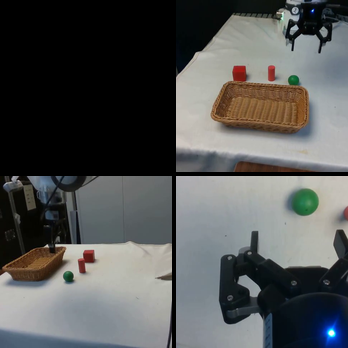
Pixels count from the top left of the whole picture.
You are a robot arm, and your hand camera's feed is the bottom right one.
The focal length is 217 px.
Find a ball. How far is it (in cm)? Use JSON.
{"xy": [305, 202], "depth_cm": 34.4}
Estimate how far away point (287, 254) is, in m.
0.449
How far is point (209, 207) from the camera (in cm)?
38.3
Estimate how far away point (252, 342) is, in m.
0.615
